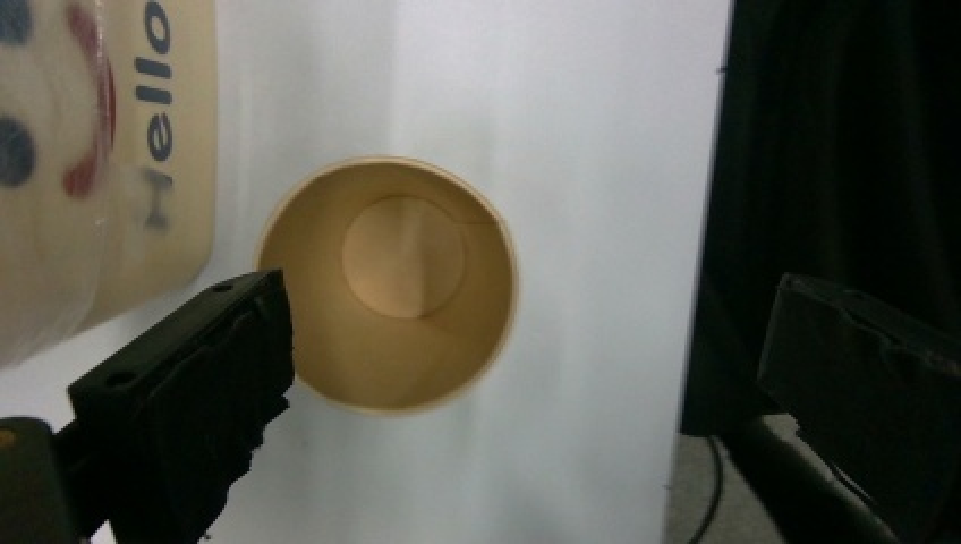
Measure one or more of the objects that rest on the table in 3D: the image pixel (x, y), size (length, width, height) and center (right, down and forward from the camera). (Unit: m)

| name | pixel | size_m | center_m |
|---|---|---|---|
| beige paper cup | [400, 273] | [0.072, 0.070, 0.077] | [-0.028, -0.001, 0.177] |

